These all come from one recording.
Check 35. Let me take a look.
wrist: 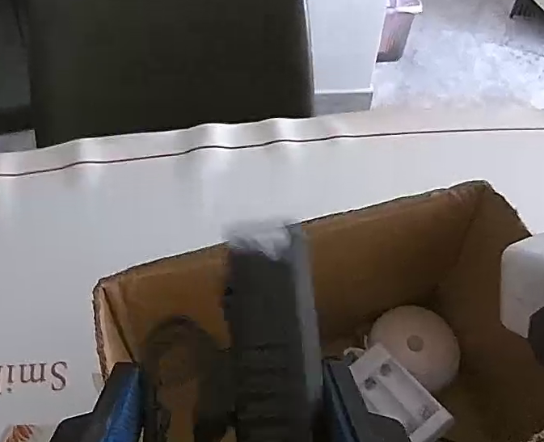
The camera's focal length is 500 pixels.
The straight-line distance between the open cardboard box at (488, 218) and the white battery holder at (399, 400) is 12 cm.
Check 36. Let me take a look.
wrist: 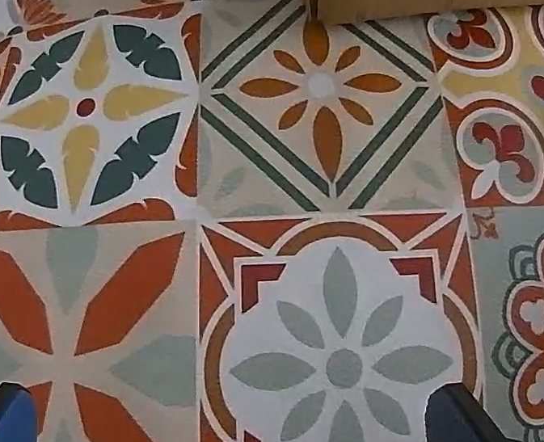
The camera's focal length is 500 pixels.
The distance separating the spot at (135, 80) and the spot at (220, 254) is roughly 8 cm.
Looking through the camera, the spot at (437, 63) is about 18 cm away.
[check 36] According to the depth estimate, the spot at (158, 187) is 17 cm from the camera.
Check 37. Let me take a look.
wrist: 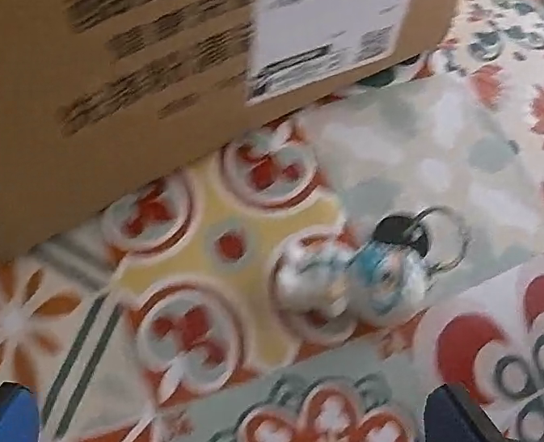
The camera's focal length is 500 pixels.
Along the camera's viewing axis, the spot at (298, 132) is 21 cm out.
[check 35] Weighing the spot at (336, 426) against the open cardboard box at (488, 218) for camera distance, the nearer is the spot at (336, 426).
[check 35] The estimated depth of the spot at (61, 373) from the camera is 35 cm.
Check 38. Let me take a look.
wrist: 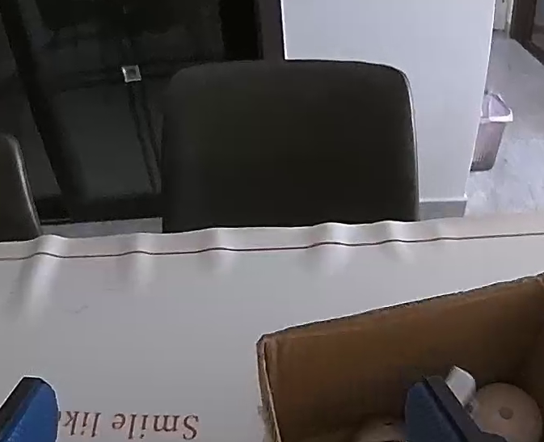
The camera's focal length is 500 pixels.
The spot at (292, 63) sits 71 cm from the camera.
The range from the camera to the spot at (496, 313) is 32 cm.
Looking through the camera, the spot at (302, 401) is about 34 cm away.
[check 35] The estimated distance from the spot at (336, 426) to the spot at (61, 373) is 31 cm.
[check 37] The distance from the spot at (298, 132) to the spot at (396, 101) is 5 cm.
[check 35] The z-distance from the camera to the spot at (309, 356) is 11 cm.
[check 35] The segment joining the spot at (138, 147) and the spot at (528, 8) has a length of 240 cm.
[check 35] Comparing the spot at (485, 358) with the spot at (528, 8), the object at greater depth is the spot at (528, 8).
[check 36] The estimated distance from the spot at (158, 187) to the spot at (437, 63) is 12 cm.
